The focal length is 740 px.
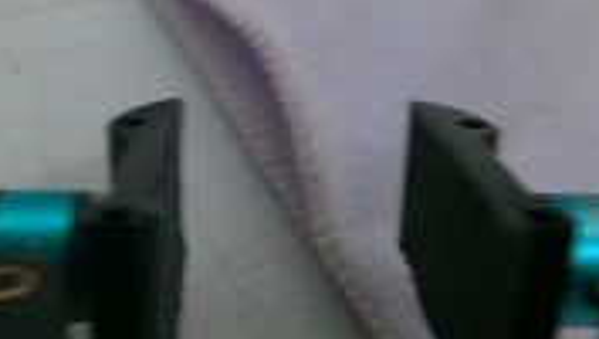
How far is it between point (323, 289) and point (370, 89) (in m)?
0.043

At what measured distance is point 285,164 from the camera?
0.128 metres

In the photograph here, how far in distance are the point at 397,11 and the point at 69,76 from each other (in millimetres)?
70

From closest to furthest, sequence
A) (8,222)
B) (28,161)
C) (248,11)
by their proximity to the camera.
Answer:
(8,222) < (28,161) < (248,11)

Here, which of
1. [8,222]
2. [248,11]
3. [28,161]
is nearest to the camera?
[8,222]

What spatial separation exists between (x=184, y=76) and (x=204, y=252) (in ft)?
0.114

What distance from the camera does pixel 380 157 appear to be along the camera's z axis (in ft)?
0.399

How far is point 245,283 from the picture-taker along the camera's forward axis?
11.5 cm

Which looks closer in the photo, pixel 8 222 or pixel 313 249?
pixel 8 222

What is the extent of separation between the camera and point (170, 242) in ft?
0.266

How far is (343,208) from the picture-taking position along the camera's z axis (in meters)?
0.125

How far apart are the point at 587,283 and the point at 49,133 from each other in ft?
0.271

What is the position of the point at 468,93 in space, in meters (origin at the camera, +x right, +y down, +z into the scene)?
(0.033, -0.015, 0.149)

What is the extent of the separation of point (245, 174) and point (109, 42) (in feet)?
0.116

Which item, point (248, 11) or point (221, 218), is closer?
point (221, 218)

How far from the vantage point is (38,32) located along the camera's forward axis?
0.419 feet

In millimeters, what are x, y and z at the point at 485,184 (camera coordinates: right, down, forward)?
(20, 2, 82)

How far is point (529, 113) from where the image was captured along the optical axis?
151mm

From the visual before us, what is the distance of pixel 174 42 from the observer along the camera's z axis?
135 mm

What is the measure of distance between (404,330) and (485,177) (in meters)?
0.036

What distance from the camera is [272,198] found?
0.124m

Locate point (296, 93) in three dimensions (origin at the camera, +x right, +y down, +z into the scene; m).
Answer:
(-0.001, -0.014, 0.131)
